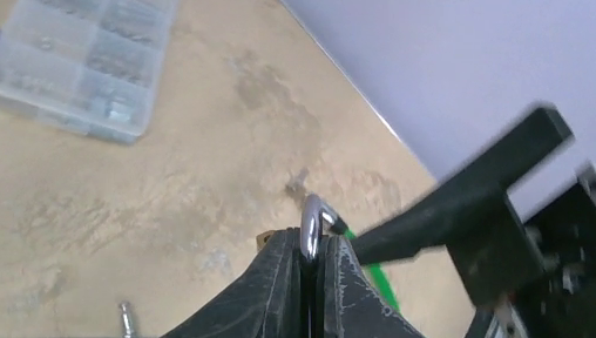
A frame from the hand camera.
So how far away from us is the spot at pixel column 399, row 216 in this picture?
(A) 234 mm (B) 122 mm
A

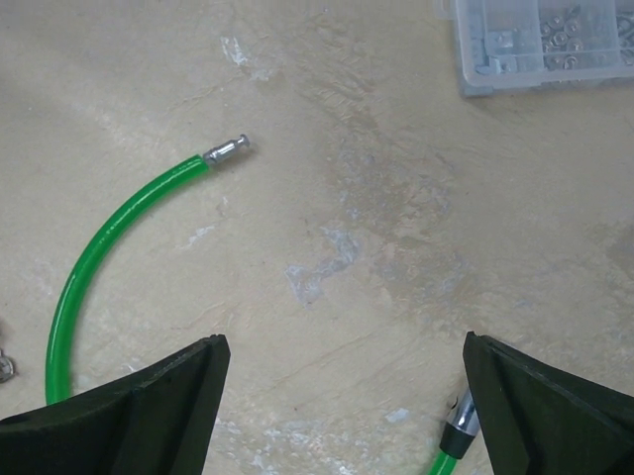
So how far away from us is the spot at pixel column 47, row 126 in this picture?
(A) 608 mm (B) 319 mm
B

